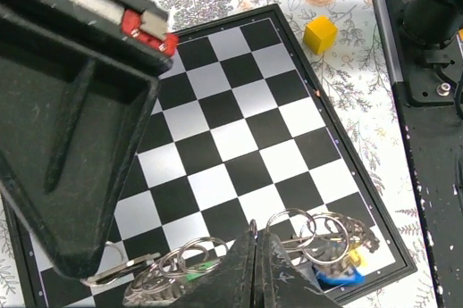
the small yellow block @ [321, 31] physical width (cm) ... 3.5
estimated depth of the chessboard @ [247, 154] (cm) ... 36.2
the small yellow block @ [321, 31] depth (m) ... 0.409
